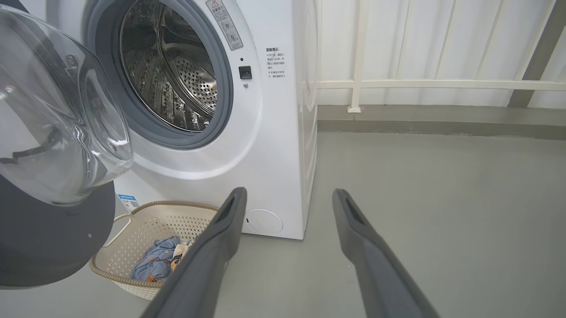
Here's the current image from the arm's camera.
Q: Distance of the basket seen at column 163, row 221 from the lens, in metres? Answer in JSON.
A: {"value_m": 0.621}
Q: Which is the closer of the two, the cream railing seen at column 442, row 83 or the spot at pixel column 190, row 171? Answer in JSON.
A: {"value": "spot at pixel column 190, row 171"}
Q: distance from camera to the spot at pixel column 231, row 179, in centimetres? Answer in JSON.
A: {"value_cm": 51.5}
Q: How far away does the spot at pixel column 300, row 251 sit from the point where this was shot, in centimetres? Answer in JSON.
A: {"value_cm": 57.9}
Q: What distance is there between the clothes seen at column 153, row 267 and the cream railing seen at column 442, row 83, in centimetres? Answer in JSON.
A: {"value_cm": 130.5}
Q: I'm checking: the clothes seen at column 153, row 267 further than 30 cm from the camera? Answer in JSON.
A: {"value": true}
